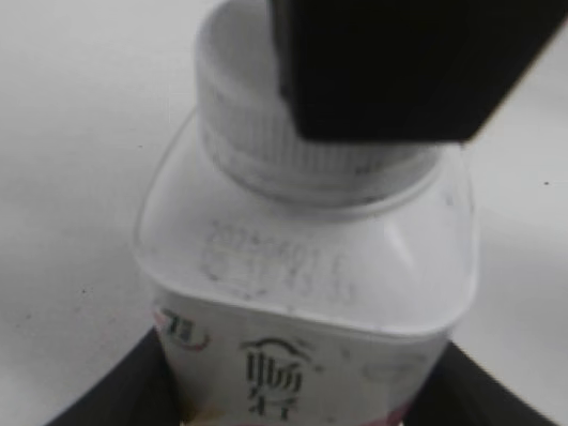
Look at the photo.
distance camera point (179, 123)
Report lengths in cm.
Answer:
roughly 23.8 centimeters
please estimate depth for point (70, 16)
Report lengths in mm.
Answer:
roughly 297 millimeters
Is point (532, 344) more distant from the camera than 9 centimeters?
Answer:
yes
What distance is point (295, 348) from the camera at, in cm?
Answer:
roughly 7.6 centimeters
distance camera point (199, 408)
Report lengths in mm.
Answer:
roughly 97 millimeters
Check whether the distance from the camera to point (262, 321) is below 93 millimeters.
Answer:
yes
